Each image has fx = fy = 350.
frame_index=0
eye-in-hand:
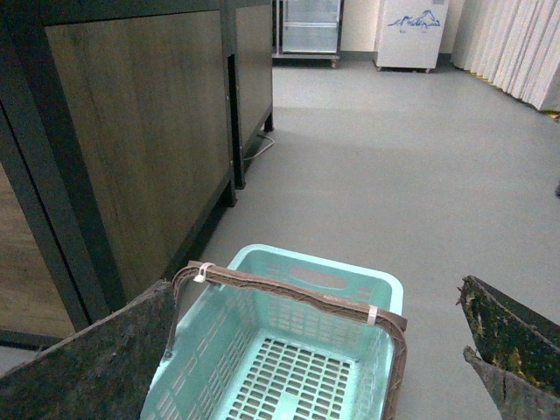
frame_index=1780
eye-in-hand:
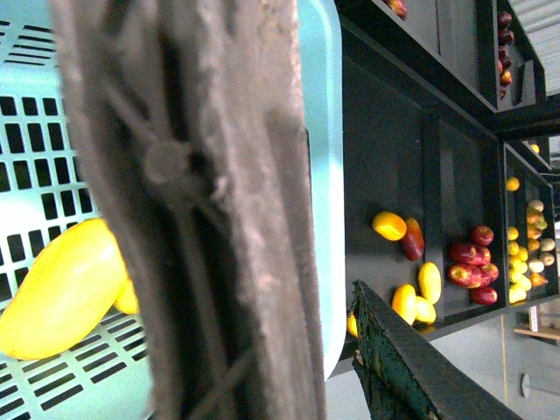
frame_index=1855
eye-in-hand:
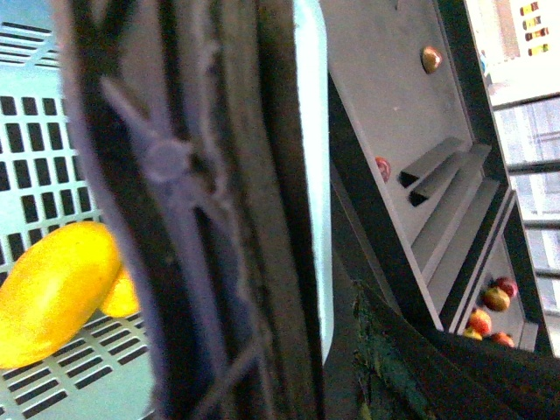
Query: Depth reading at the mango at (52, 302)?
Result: Somewhere near 230 mm.
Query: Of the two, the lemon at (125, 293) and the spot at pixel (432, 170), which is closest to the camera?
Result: The lemon at (125, 293), by the look of it.
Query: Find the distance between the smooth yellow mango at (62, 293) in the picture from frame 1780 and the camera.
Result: Approximately 231 mm.
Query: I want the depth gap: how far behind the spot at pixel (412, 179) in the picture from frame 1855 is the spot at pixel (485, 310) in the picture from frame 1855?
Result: Depth difference is 315 mm.
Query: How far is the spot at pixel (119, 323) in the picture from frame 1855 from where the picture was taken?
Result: It's 288 mm away.
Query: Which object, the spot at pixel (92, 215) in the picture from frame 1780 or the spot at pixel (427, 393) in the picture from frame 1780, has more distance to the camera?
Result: The spot at pixel (92, 215) in the picture from frame 1780 is further.
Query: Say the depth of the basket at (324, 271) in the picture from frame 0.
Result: Roughly 604 mm.
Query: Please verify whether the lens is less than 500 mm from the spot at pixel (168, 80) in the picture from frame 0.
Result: No
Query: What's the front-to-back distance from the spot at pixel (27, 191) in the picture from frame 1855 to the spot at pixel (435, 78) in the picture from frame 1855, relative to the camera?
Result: I'd say 744 mm.
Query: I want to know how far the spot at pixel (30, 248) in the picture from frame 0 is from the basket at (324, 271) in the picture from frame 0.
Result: About 441 mm apart.
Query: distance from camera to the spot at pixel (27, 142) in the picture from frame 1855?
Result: Around 277 mm.
